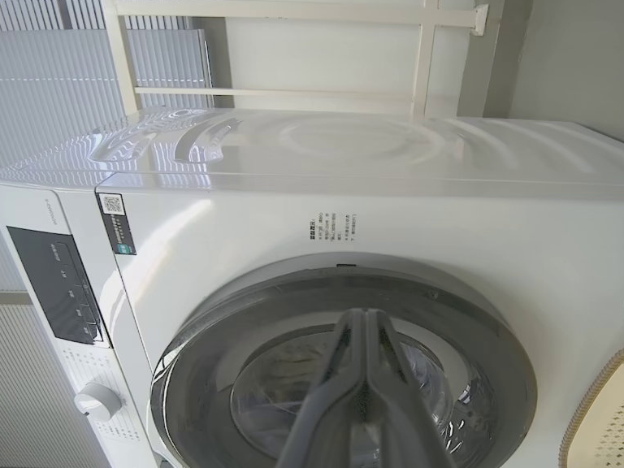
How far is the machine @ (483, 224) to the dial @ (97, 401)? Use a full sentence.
Taking depth into account, the machine @ (483, 224) and the dial @ (97, 401) are 50.7cm apart.
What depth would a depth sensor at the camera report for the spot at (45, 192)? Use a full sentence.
The distance between the camera and the spot at (45, 192) comes out to 39.4cm.
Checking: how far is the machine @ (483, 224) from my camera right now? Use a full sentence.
The machine @ (483, 224) lies at roughly 36.7cm from the camera.
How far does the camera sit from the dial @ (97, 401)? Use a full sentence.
The depth of the dial @ (97, 401) is 51.1cm.
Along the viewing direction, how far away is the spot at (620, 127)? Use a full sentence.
The spot at (620, 127) lies at roughly 56.0cm from the camera.
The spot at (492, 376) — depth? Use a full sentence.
The camera depth at the spot at (492, 376) is 39.1cm.
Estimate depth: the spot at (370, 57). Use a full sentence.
The spot at (370, 57) has a depth from the camera of 101.7cm.
